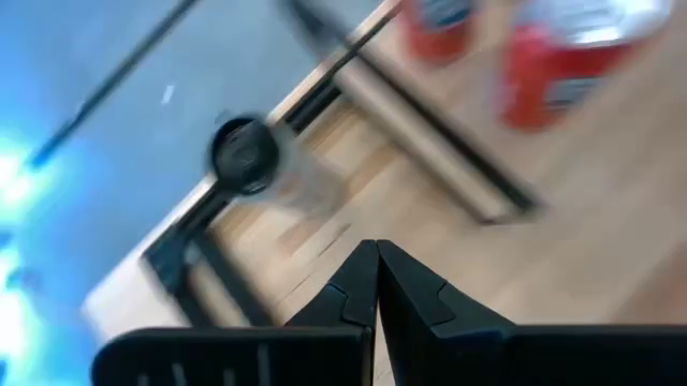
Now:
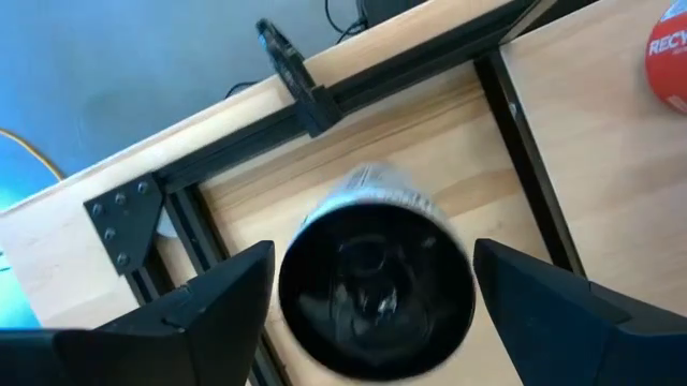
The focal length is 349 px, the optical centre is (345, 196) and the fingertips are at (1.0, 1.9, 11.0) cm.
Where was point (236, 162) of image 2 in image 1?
[225, 204]
